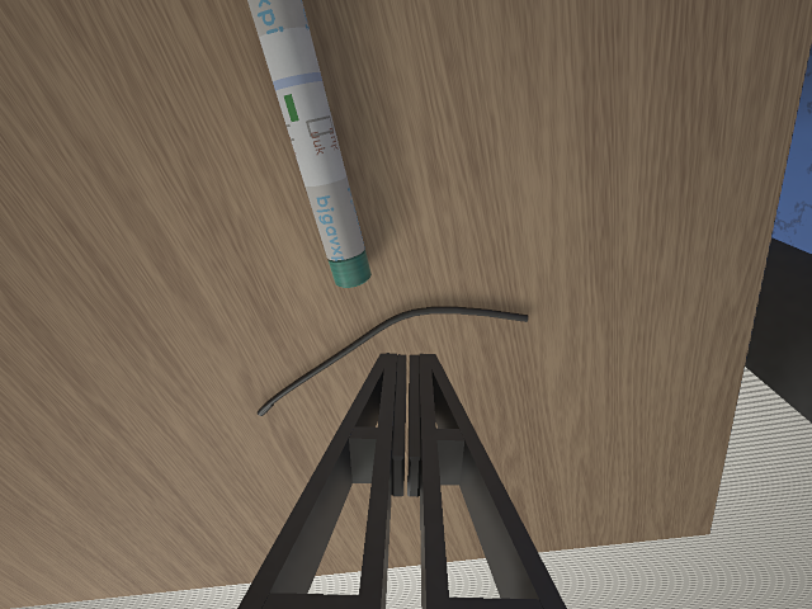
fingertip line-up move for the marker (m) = 0.03 to the left and 0.05 up
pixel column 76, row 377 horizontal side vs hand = left
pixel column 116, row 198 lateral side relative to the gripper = left
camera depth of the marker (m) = 0.13
